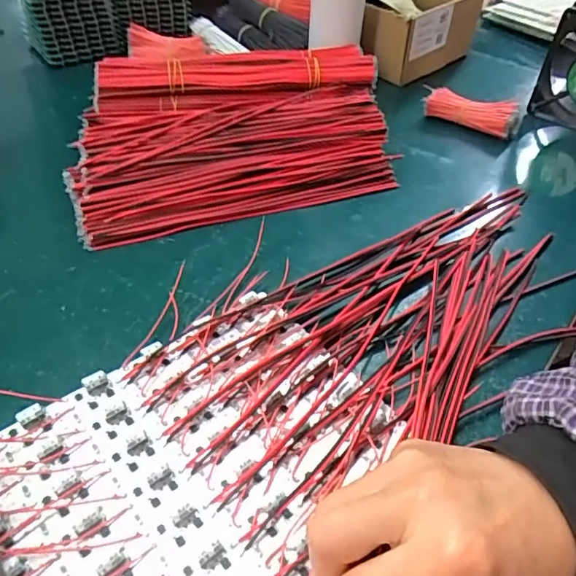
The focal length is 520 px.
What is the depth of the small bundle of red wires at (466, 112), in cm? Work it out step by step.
Edges: (423, 103), (520, 122)
True size ≈ 11.1 cm
Apparent size = √((520 − 423)² + (122 − 103)²) = 99 px
Distance = focal length × true size ÷ apparent size = 520 × 11.1 ÷ 99 = 58.3 cm
